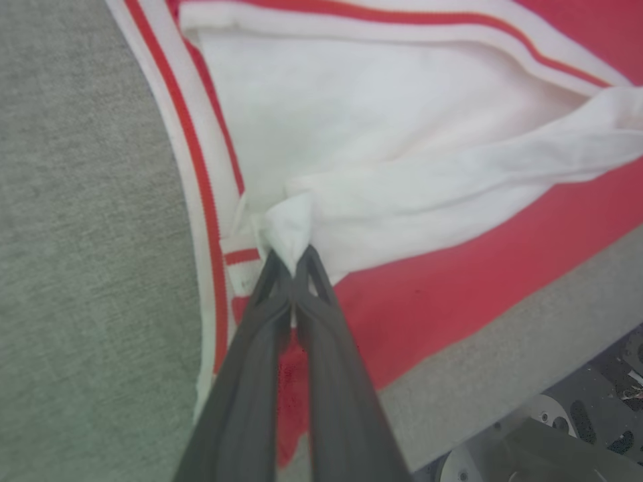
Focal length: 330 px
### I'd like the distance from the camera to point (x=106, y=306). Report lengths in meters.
about 0.092 meters

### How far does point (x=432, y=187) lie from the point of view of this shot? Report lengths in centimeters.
about 11.5 centimeters

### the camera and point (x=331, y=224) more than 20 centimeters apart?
no

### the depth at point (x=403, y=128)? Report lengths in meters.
about 0.116 meters

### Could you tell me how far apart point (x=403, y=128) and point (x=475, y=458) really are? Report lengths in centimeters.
about 39.7 centimeters

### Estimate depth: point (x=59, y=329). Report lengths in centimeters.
about 8.9 centimeters

